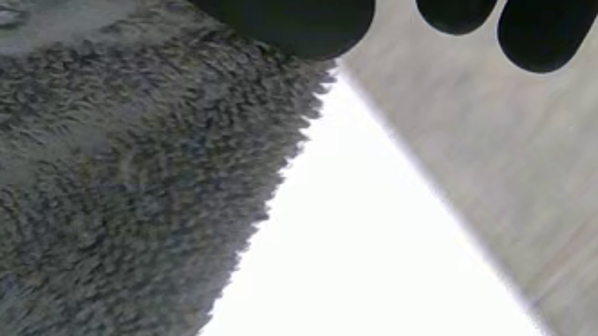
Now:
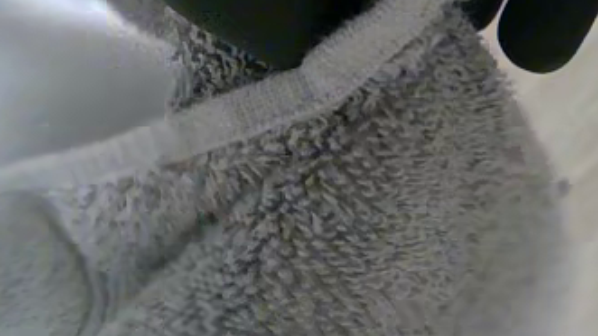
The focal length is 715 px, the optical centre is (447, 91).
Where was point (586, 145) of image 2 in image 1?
out of view
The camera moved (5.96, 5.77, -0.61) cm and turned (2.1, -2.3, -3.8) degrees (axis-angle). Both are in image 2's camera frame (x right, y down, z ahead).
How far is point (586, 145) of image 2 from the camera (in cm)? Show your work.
Same point in image 1: out of view, so can't triangulate
Depth by eye ≈ 59.5 cm
